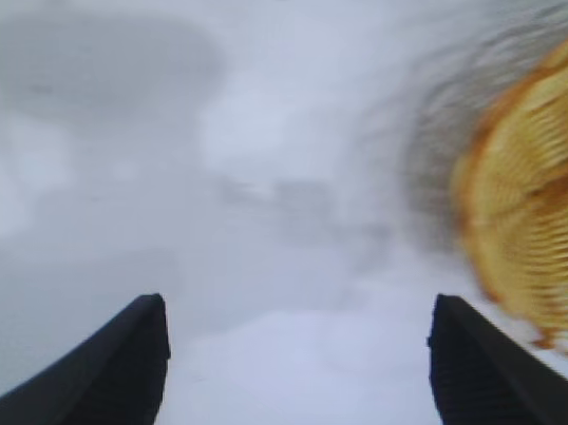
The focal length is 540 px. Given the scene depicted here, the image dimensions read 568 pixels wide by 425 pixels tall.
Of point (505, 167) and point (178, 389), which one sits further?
point (178, 389)

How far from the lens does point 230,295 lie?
0.762ft

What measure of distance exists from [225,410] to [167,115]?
130 mm

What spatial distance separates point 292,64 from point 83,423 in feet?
0.558

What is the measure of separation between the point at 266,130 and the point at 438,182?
78mm

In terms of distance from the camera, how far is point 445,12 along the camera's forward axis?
0.222 meters

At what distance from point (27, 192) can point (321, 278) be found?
12.2 cm

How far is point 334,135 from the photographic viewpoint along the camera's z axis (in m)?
0.225

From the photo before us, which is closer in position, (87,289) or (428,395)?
(428,395)

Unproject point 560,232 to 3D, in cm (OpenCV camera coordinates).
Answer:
(11.0, 0.8, 21.6)

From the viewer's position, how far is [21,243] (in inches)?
8.54

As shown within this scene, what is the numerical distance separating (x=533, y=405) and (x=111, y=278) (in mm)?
181

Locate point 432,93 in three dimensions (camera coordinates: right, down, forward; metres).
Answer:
(0.062, -0.050, 0.228)

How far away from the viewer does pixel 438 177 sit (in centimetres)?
23.5

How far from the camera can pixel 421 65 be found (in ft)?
0.738

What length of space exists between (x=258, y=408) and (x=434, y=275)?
98 millimetres

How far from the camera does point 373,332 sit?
0.244m

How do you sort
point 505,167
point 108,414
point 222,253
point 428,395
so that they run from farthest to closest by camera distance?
point 222,253 → point 505,167 → point 428,395 → point 108,414

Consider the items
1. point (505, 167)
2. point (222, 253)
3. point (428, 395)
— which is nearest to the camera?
point (428, 395)

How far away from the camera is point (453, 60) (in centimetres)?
22.6

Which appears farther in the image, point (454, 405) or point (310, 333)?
point (310, 333)

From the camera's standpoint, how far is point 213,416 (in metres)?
0.242

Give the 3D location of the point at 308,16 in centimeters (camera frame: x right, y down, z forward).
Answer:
(1.0, -7.7, 21.5)
